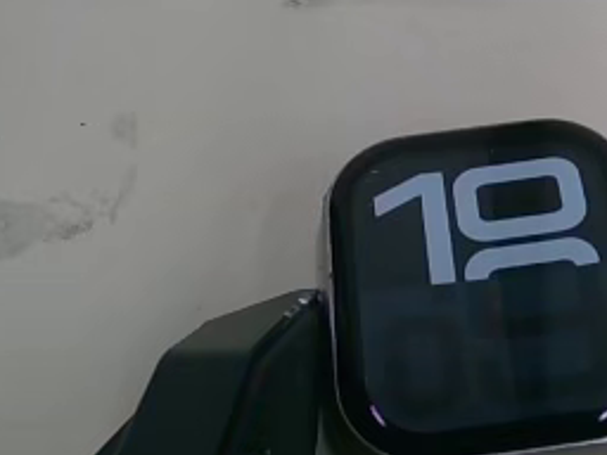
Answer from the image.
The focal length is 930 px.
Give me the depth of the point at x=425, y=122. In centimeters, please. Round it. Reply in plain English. Looks like 12 cm.
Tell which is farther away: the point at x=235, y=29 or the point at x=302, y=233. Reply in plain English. I'd go with the point at x=235, y=29.
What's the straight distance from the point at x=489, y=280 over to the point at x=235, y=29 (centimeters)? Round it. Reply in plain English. roughly 6 cm
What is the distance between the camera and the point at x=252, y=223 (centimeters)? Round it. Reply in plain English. Looks like 12 cm.
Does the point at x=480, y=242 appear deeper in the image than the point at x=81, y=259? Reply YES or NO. NO
